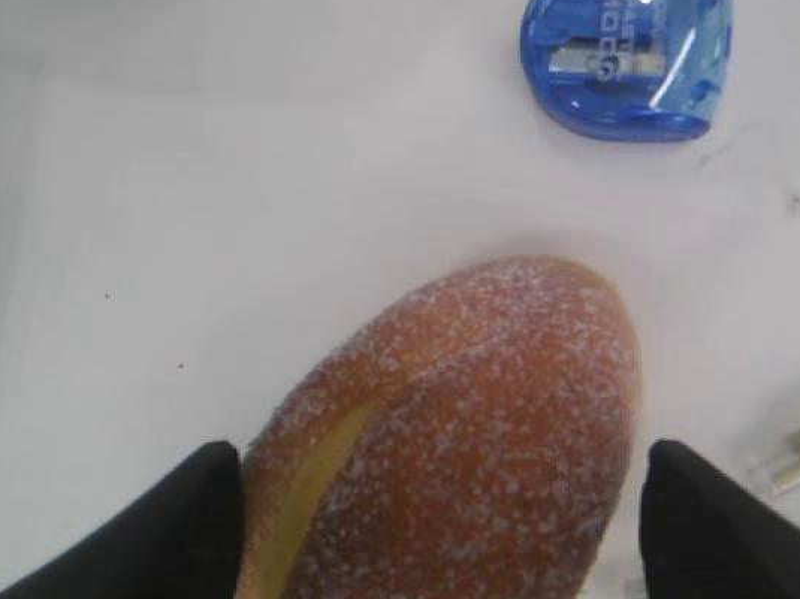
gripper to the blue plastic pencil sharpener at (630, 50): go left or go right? Right.
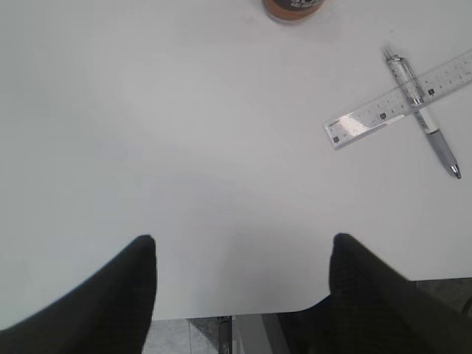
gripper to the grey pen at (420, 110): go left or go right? Right.
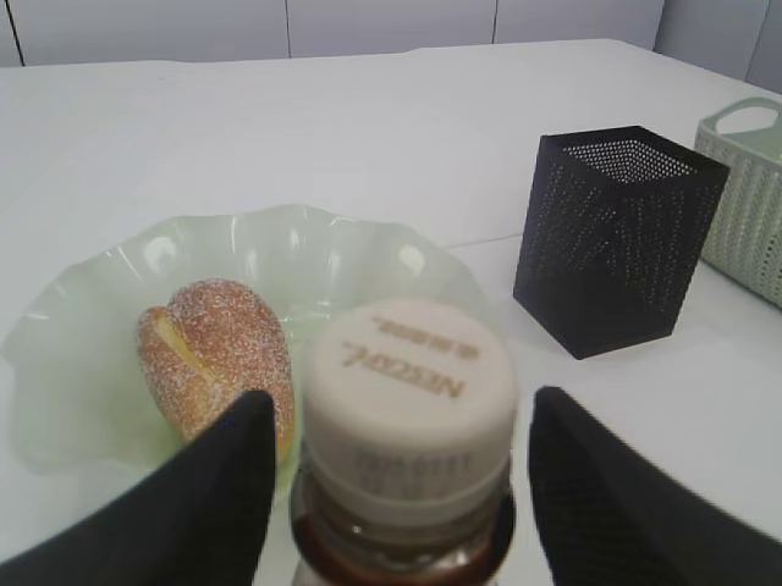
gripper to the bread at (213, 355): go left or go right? Left.
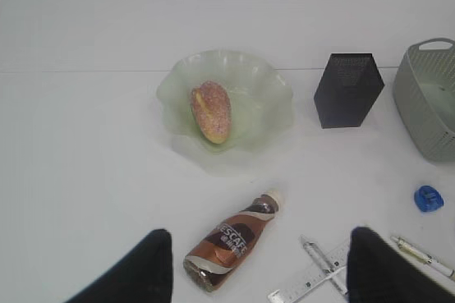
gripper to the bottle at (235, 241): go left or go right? Left.
